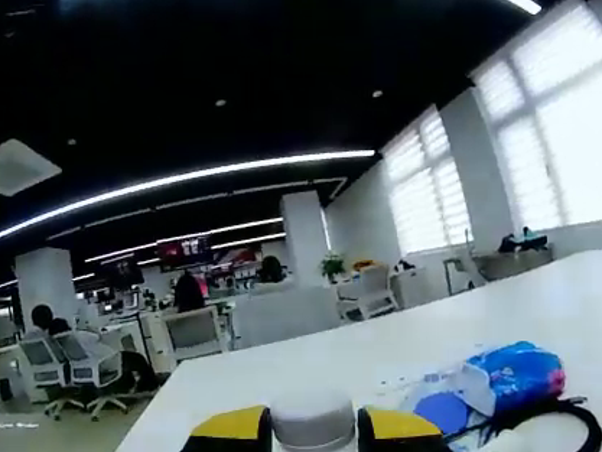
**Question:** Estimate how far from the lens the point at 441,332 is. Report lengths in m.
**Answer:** 0.706 m

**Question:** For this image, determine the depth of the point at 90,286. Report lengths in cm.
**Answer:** 461.2 cm

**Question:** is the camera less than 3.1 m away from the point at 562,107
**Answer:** yes

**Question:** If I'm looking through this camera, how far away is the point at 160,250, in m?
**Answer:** 3.147 m

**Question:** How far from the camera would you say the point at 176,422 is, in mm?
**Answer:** 442 mm

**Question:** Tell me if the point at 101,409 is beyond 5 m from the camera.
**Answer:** no

